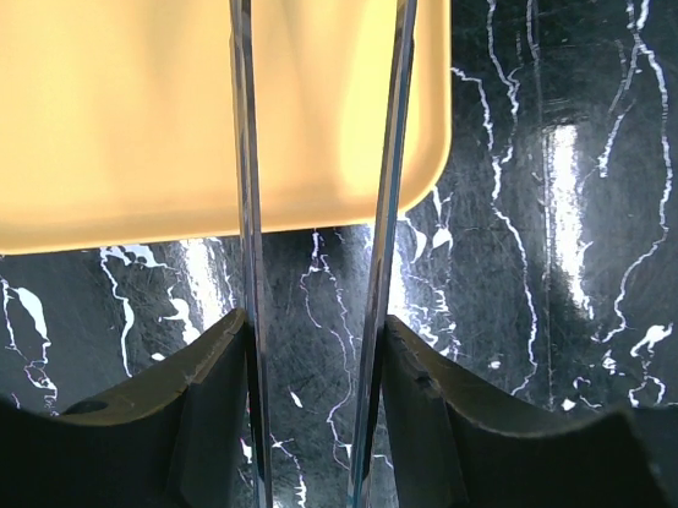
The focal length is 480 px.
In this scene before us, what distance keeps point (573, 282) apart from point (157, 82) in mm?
210

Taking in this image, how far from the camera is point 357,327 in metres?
0.232

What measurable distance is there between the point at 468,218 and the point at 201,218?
0.394ft

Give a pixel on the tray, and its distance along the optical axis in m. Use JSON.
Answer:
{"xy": [87, 115], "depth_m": 0.195}

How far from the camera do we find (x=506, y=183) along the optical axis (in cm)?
21.8

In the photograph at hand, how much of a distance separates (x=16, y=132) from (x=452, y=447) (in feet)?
0.692

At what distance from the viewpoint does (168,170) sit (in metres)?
0.203

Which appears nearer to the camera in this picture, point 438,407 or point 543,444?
point 543,444

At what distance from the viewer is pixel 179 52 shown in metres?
0.191

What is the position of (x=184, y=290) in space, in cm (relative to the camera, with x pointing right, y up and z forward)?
(-7.3, -1.7, 22.1)

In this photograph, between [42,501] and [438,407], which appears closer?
[42,501]

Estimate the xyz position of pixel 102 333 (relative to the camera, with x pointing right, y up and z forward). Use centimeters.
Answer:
(-11.4, -3.8, 22.4)

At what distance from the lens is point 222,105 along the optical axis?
198mm

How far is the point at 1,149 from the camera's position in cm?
19.5

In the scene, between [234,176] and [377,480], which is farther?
[377,480]

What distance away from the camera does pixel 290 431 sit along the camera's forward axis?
9.64 inches

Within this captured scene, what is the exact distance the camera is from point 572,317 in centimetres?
23.9

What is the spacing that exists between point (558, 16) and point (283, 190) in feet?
0.444
